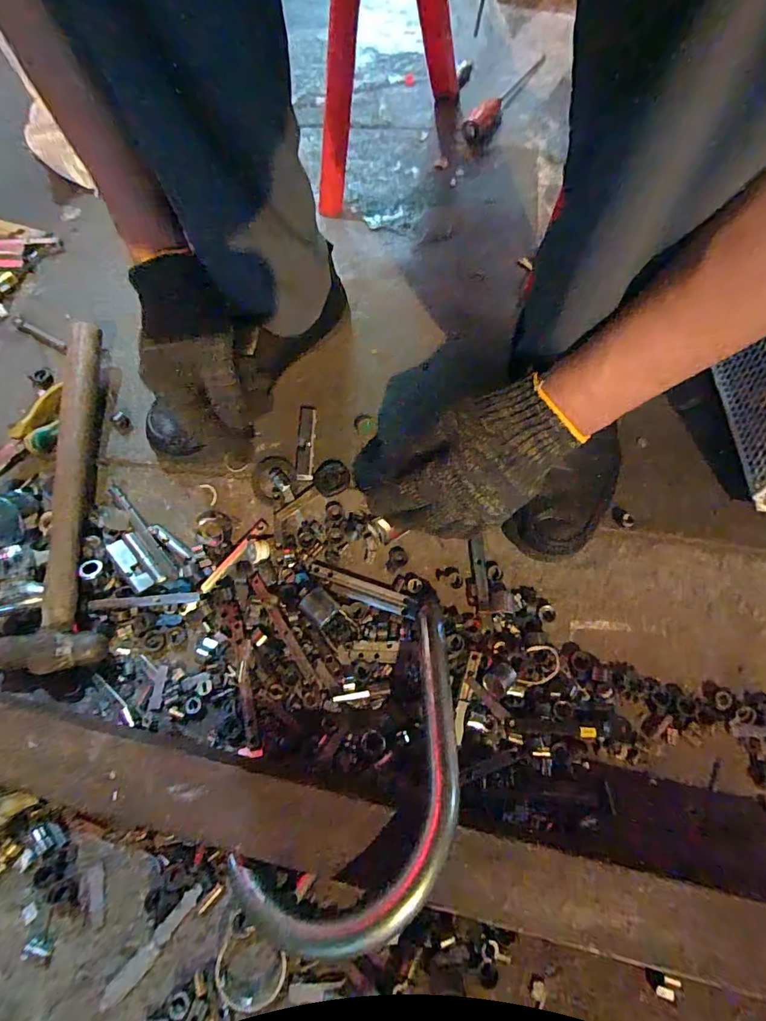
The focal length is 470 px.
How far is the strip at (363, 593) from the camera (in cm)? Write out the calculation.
Edges: (309, 569), (415, 610)
Real span ≈ 10.3 cm
Span in the image = √((415 − 309)² + (610 − 569)²) = 114 px
Distance = focal length × real span / span in the image = 470 × 10.3 / 114 = 42.5 cm
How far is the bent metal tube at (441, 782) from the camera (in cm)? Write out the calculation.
Edges: (441, 615), (231, 890)
Real span ≈ 24.8 cm
Span in the image = √((441 − 231)² + (890 − 615)²) = 346 px
Distance = focal length × real span / span in the image = 470 × 24.8 / 346 = 33.7 cm
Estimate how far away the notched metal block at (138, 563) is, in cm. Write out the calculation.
Edges: (116, 539), (149, 589)
Real span ≈ 5.4 cm
Span in the image = √((149 − 116)² + (589 − 539)²) = 60 px
Distance = focal length × real span / span in the image = 470 × 5.4 / 60 = 42.3 cm
